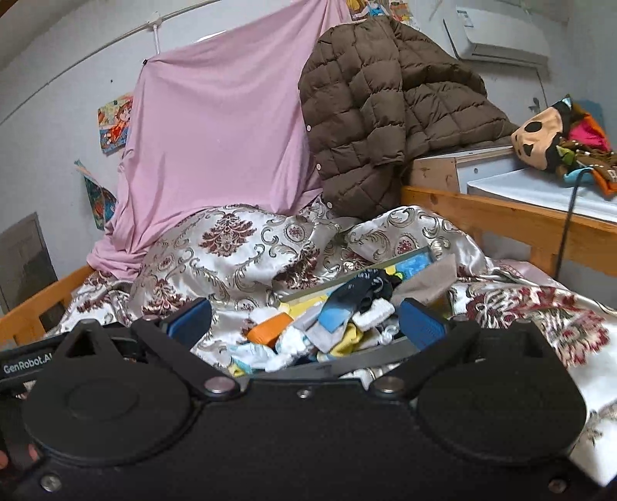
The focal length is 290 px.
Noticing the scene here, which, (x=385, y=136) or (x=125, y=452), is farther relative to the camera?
(x=385, y=136)

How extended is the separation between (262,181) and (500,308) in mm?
990

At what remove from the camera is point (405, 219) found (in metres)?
0.649

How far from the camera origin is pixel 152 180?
40.34 inches

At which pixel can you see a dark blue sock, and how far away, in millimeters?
(353,297), 417 millimeters

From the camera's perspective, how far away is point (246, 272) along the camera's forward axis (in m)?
0.747

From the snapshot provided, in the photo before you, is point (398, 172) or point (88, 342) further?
point (398, 172)

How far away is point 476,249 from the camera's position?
45.4cm

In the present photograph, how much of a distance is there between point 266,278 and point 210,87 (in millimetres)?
847

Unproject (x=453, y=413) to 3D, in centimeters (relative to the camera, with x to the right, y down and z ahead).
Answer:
(2.9, 3.5, 4.4)

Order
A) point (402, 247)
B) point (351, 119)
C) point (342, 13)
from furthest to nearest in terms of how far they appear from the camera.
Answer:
1. point (342, 13)
2. point (351, 119)
3. point (402, 247)

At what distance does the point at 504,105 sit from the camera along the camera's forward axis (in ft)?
4.298

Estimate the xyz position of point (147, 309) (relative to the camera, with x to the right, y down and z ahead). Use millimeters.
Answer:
(-461, 198, 703)

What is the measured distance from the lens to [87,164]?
3.587 ft

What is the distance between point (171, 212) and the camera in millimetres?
1039

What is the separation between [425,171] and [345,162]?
0.837 feet

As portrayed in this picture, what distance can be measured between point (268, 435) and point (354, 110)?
2.750ft

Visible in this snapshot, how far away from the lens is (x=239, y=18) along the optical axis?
109.6 cm

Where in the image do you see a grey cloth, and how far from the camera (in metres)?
(428, 283), 0.387 metres
